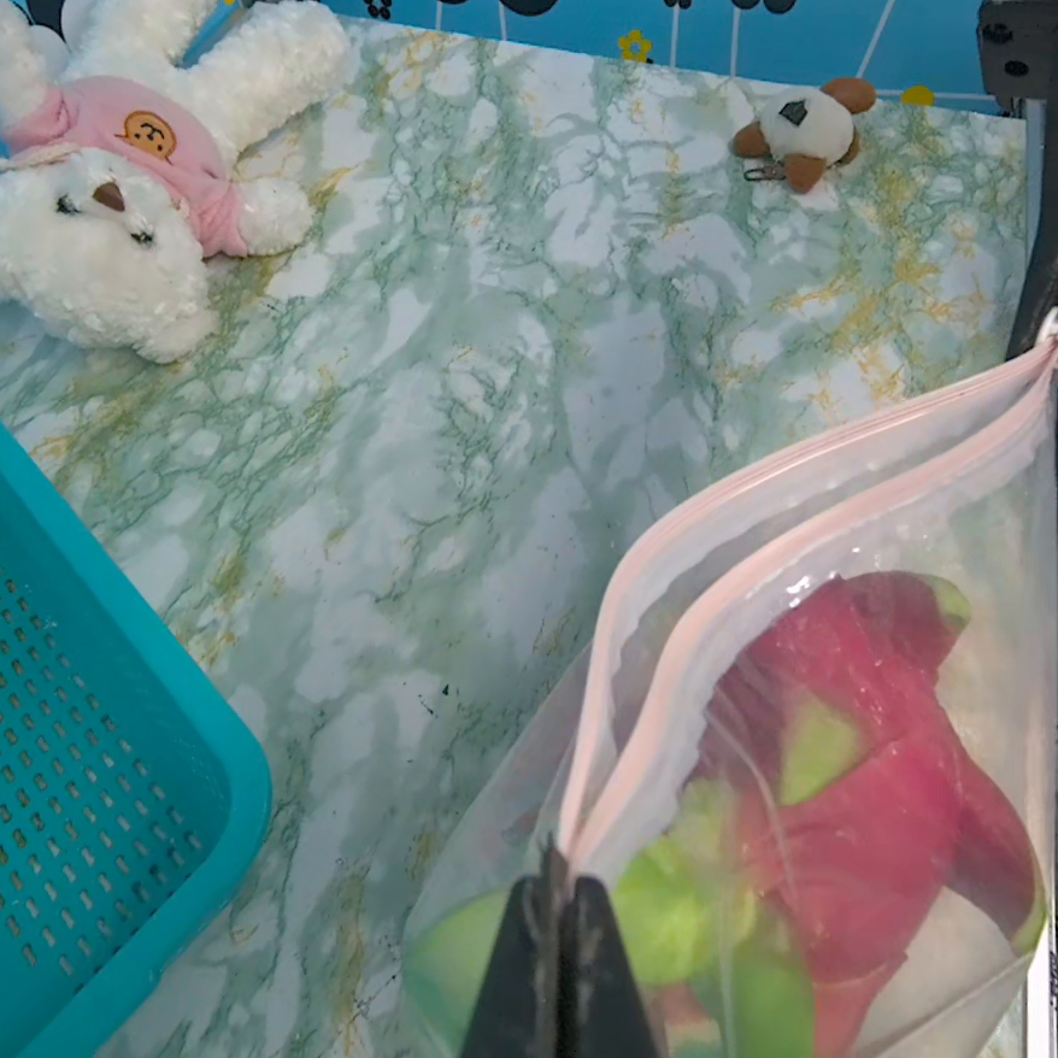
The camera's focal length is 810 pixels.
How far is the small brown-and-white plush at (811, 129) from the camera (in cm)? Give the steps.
Real span ≈ 9.7 cm
Endpoints: (771, 158), (873, 85)
Apparent span = sqrt((873 - 771)^2 + (158 - 85)^2) = 125 px
Depth = focal length * real span / apparent span = 810 * 9.7 / 125 = 62.9 cm
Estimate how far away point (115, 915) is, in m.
0.36
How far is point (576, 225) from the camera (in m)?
0.59
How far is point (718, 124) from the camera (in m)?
0.65
